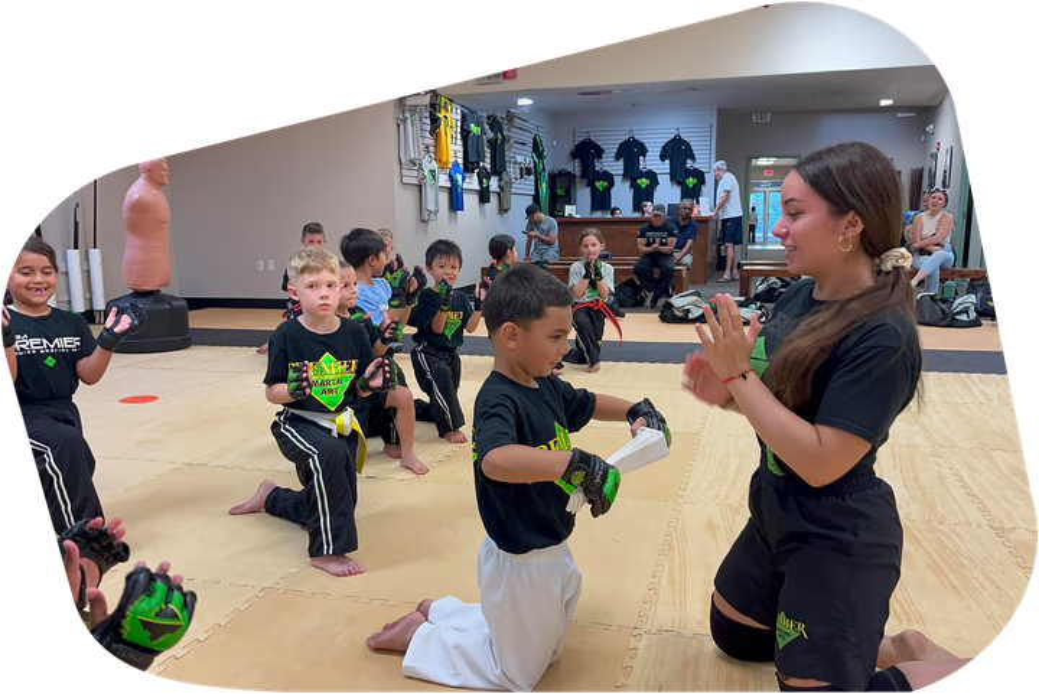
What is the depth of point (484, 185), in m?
5.74
